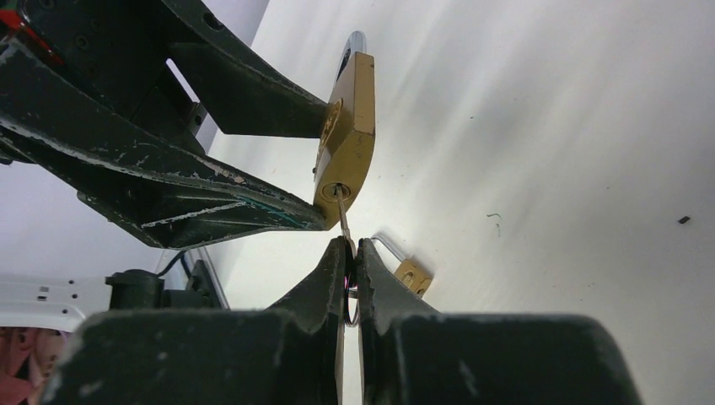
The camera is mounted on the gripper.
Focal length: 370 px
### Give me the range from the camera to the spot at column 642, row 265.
187 millimetres.

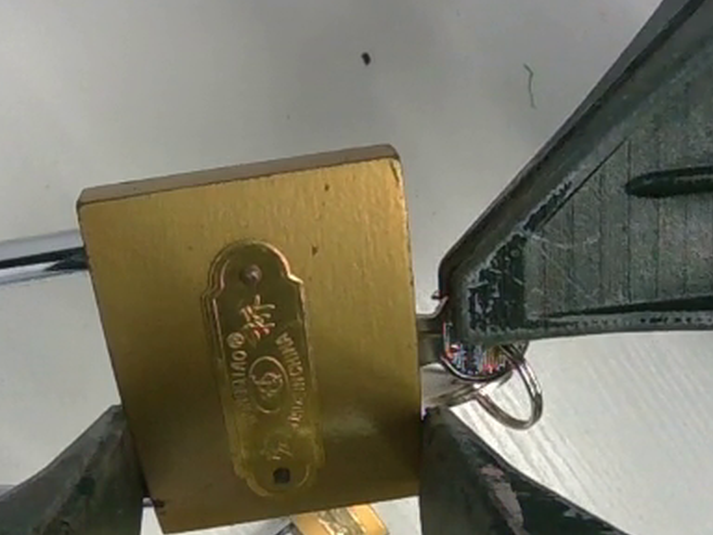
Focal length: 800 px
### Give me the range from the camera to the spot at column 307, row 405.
133 millimetres.

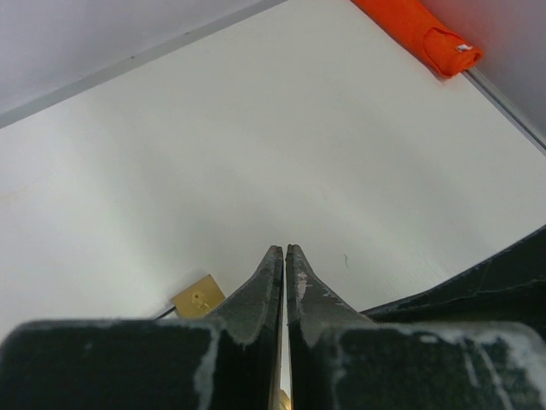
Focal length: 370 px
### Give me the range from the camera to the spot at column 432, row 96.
569 millimetres.

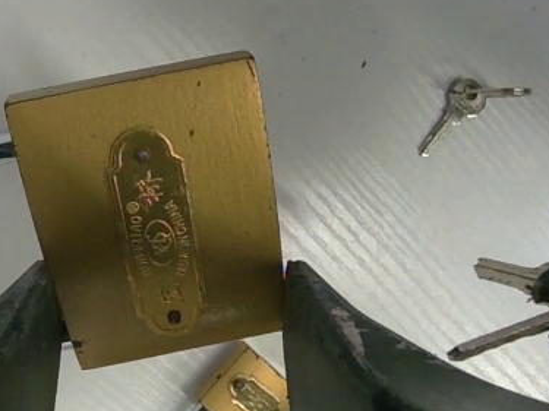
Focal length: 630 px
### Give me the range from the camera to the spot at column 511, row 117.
257 millimetres.

